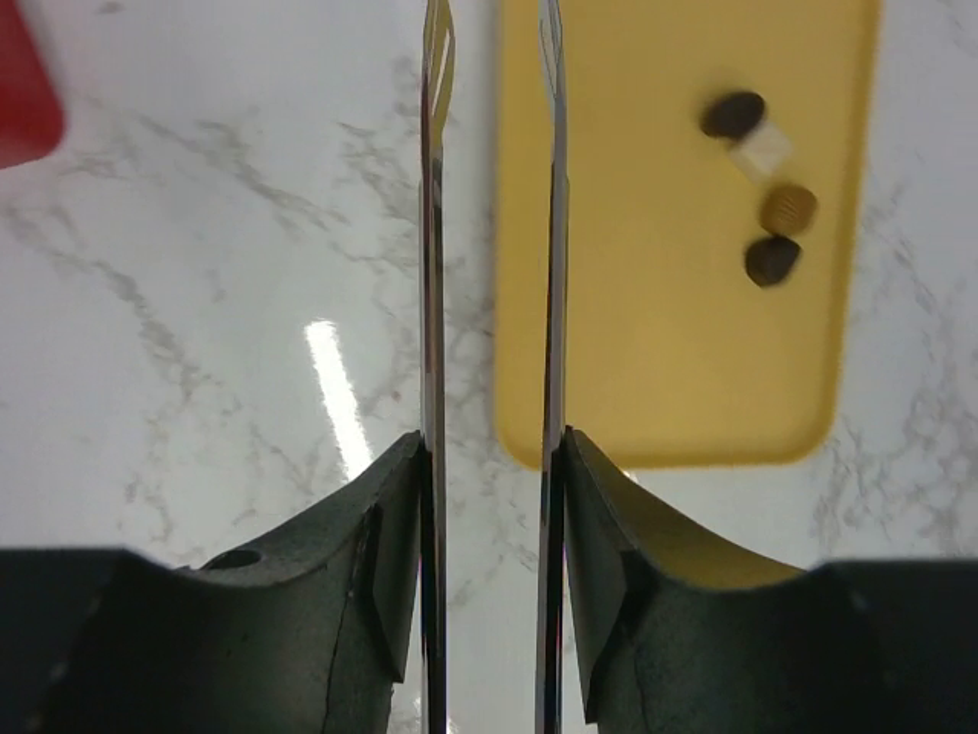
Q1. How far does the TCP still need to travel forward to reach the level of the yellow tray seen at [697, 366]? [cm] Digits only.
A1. 16.1

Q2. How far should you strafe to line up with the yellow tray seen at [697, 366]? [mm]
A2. right 128

